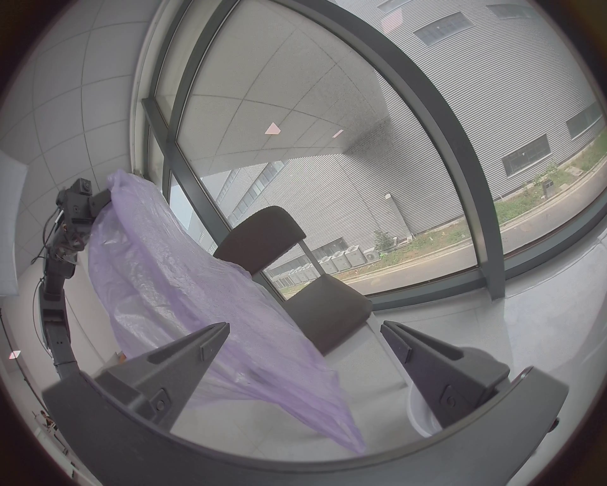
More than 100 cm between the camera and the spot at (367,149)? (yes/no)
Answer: no
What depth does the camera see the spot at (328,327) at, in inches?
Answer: about 13.6 in
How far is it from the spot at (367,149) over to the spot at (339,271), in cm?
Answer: about 67.6 cm
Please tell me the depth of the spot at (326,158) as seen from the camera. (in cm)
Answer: about 69.2 cm
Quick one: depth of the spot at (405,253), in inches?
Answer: about 27.9 in
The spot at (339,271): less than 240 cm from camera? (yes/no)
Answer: yes
